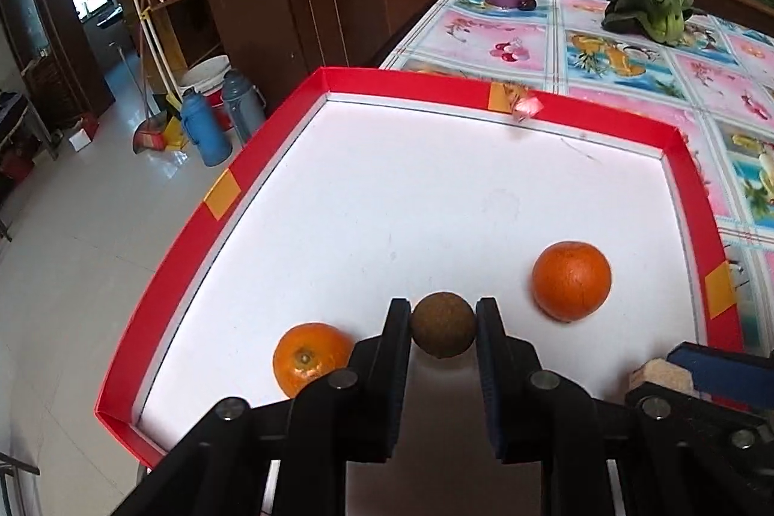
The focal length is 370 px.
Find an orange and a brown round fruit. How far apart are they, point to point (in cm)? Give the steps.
Orange: at (572, 273), depth ≈ 12.9 cm
Brown round fruit: at (442, 319), depth ≈ 10.4 cm
Difference in the image plane ≈ 4.9 cm
Depth difference = 12.9 - 10.4 = 2.5 cm
Straight-line distance = sqrt(difference in the image plane^2 + depth difference^2) = sqrt(4.9^2 + 2.5^2) = 5.5 cm
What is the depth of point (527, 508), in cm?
9.9
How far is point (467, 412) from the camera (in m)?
0.12
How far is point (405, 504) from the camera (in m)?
0.10
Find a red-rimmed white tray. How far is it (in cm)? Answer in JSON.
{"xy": [378, 187], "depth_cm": 19.7}
